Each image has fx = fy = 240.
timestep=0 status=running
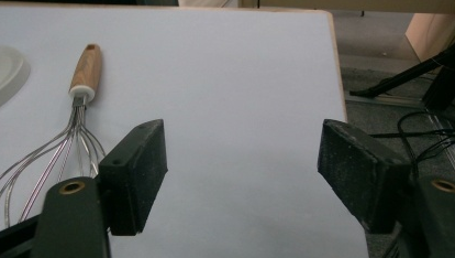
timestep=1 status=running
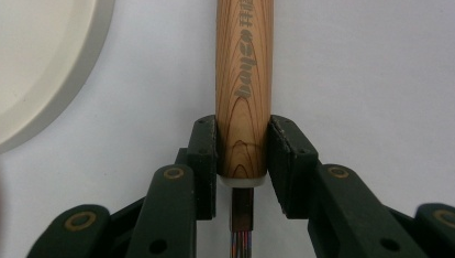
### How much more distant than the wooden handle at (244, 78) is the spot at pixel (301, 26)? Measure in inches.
1.1 inches

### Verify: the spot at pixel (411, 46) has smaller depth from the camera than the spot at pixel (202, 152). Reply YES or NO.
NO

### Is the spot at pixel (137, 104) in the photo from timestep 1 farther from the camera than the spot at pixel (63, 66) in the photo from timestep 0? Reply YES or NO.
NO

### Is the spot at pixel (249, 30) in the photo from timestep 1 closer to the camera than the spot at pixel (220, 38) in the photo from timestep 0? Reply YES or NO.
YES

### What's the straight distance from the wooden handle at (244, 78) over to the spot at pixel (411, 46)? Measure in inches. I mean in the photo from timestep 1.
3.3 inches

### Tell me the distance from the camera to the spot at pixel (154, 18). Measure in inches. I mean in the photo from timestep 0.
14.6 inches

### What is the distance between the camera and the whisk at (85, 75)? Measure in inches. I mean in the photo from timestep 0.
8.8 inches

